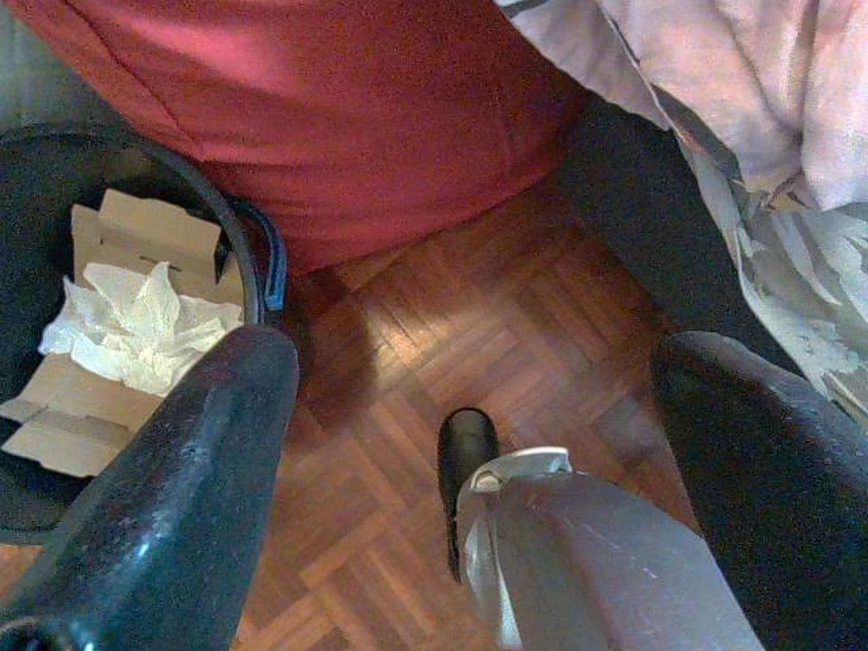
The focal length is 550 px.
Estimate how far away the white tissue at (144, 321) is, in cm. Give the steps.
Real size ≈ 12.2 cm
Edge pixels: (120, 382), (167, 263)
Apparent size = √((167 - 120)² + (382 - 263)²) = 128 px
Distance = focal length × real size / apparent size = 550 × 12.2 / 128 = 52.4 cm
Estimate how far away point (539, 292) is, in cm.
65.6
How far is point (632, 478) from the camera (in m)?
0.622
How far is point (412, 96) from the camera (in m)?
0.411
